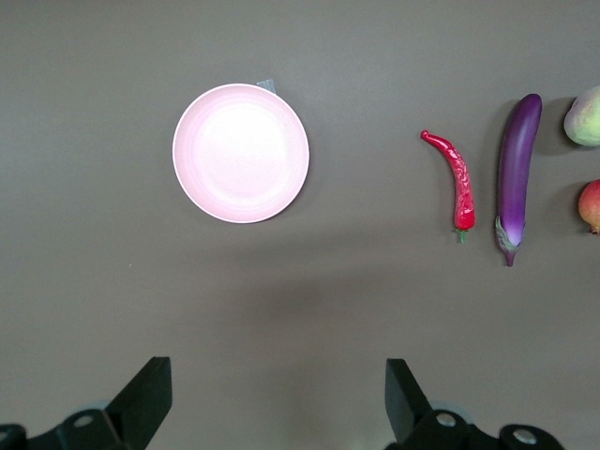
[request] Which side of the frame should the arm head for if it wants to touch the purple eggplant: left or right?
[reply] right
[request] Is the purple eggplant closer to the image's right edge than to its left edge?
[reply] yes
